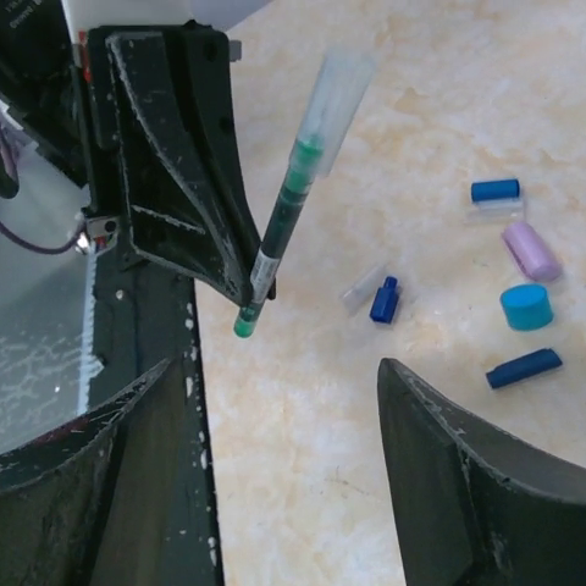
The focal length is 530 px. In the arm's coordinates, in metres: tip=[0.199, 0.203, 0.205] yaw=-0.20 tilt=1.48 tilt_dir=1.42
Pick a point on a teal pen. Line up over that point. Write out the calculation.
Teal pen: pixel (347, 67)
Spot straight below the gripper: (448, 509)
Error right in the picture ≈ 0.038 m, after correcting for the viewing angle (in raw pixels, the point is left of the landing spot)
Error up in the picture ≈ 0.072 m
Picture right, in the arm's axes = (cos(yaw), sin(yaw)) = (cos(-0.20), sin(-0.20)) = (0.980, -0.199)
Picture up, in the arm's axes = (-sin(yaw), cos(yaw)) = (0.199, 0.980)
Move = error right * picture right + error up * picture up = 0.038 * (0.980, -0.199) + 0.072 * (0.199, 0.980) = (0.052, 0.063) m
Target = tip + move = (0.199, 0.203) + (0.052, 0.063) = (0.251, 0.266) m
Length of the move = sqrt(0.052^2 + 0.063^2) = 0.082 m
Already lined up (within 0.02 m)? 0.082 >= 0.02, so no
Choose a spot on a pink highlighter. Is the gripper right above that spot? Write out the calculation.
Pink highlighter: pixel (534, 256)
Spot straight below the gripper: (448, 509)
Error right in the picture ≈ 0.080 m
Error up in the picture ≈ 0.134 m
Picture right, in the arm's axes = (cos(yaw), sin(yaw)) = (cos(-0.20), sin(-0.20)) = (0.980, -0.199)
Picture up, in the arm's axes = (-sin(yaw), cos(yaw)) = (0.199, 0.980)
Move = error right * picture right + error up * picture up = 0.080 * (0.980, -0.199) + 0.134 * (0.199, 0.980) = (0.105, 0.115) m
Target = tip + move = (0.199, 0.203) + (0.105, 0.115) = (0.304, 0.318) m
Length of the move = sqrt(0.105^2 + 0.115^2) = 0.156 m
Lined up (within 0.02 m)? 0.156 >= 0.02, so no
